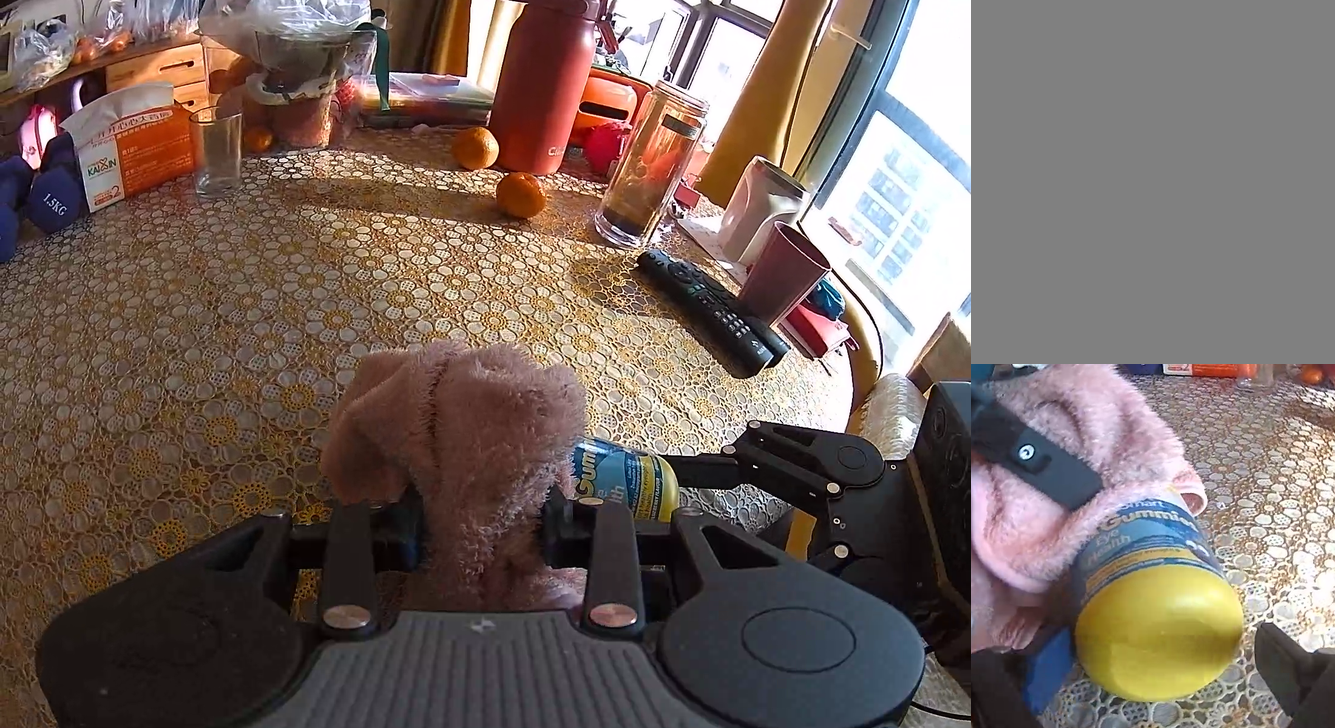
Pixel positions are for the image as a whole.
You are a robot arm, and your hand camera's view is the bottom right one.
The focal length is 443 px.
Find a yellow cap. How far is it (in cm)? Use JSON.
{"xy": [1157, 639], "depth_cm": 11.7}
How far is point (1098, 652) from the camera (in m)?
0.118
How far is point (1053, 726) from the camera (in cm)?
17.1
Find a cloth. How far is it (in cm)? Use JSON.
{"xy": [1033, 514], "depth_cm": 16.7}
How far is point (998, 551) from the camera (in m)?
0.162
